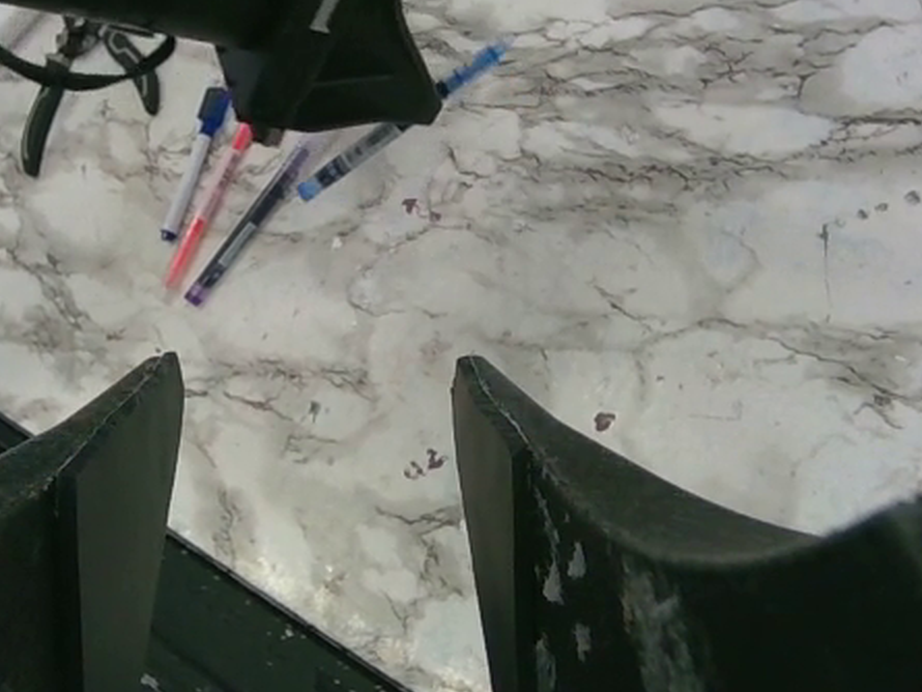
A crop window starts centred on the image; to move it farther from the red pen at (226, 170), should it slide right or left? right
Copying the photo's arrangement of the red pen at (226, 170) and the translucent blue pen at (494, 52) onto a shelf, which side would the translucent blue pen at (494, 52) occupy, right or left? right
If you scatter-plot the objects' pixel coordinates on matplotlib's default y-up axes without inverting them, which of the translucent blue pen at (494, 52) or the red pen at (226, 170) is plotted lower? the translucent blue pen
